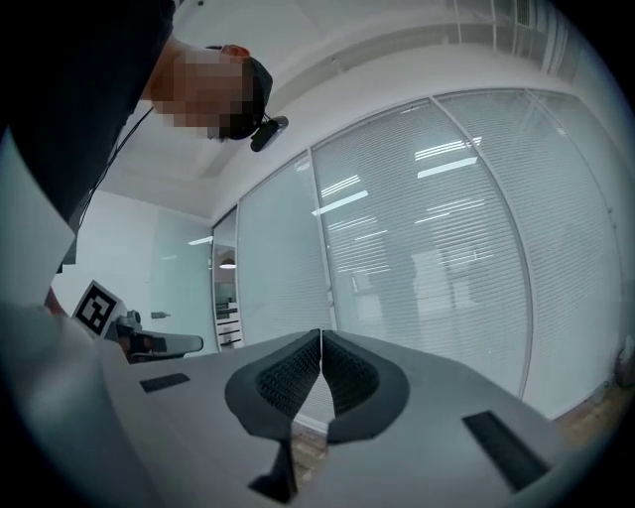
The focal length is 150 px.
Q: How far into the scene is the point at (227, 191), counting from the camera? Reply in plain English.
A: 1.94 m, roughly.
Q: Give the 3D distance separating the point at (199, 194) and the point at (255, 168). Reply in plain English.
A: roughly 1.44 m
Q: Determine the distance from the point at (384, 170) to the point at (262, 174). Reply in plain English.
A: Close to 1.28 m.
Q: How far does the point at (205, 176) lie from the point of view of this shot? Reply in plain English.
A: The depth is 2.23 m.
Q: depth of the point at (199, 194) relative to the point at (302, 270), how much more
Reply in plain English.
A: by 1.09 m
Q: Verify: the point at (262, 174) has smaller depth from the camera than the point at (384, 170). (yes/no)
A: No
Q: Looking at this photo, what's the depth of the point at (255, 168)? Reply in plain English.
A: It's roughly 1.57 m from the lens.
